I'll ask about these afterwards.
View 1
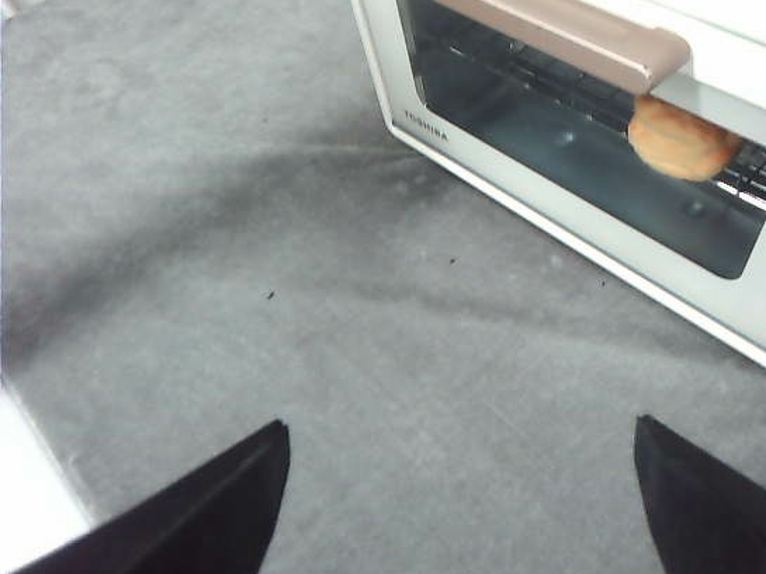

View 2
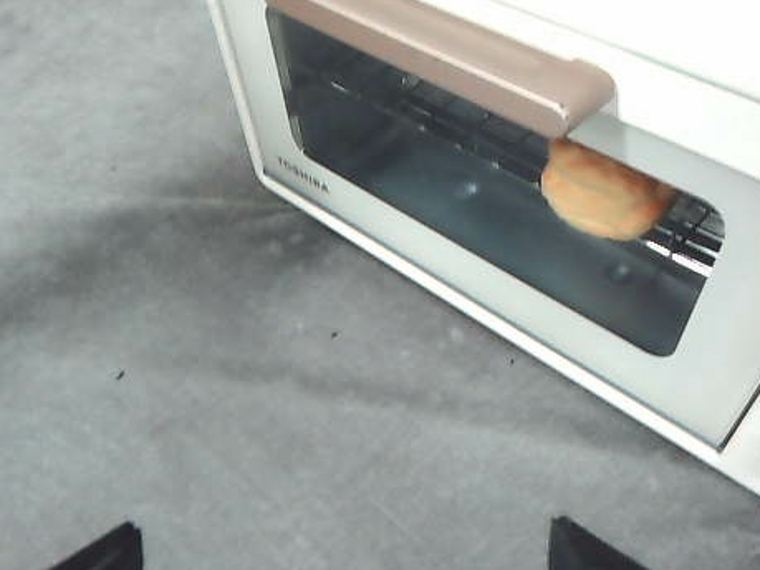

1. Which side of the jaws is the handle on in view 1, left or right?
right
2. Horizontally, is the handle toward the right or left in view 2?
right
